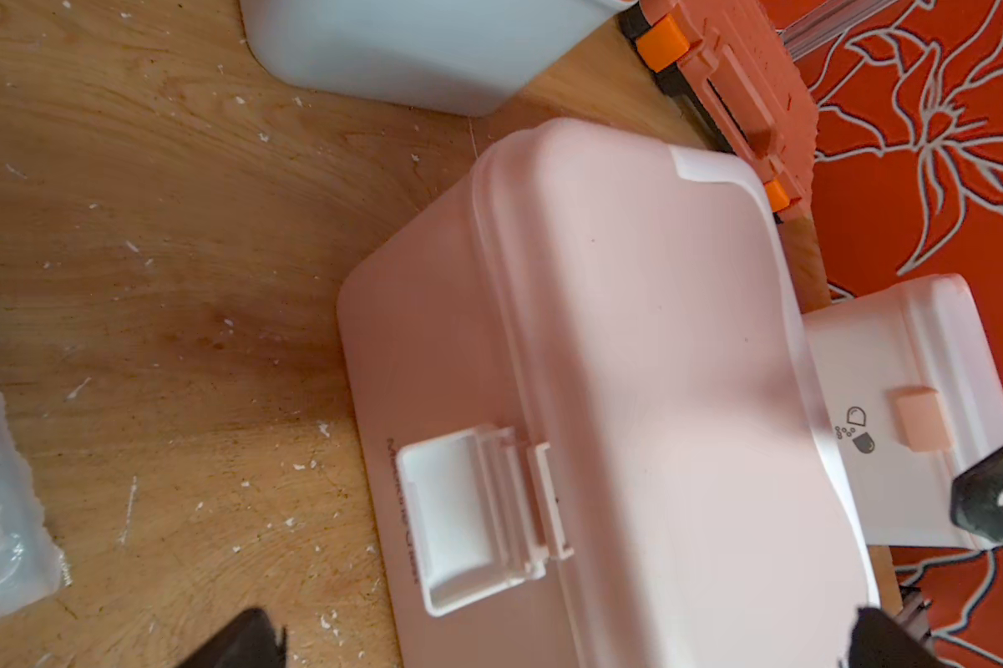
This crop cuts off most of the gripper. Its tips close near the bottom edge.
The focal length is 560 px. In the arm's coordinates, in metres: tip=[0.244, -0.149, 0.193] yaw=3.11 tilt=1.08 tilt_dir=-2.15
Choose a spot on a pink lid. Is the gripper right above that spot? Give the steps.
Pink lid: at (716, 582)
Spot straight below the gripper: (242, 595)
Offset right in the picture ≈ 0.084 m
Offset up in the picture ≈ 0.005 m
Picture right, in the arm's axes = (cos(yaw), sin(yaw)) = (cos(3.11), sin(3.11)) = (-1.000, 0.032)
Picture up, in the arm's axes = (-sin(yaw), cos(yaw)) = (-0.032, -1.000)
Move = offset right × picture right + offset up × picture up = 0.084 × (-1.000, 0.032) + 0.005 × (-0.032, -1.000) = (-0.084, -0.002) m
New position = tip + move = (0.244, -0.149) + (-0.084, -0.002) = (0.160, -0.151) m
Distance to move = √((-0.084)² + (-0.002)²) = 0.084 m
Lined up (within 0.02 m)? 0.084 ≥ 0.02, so no
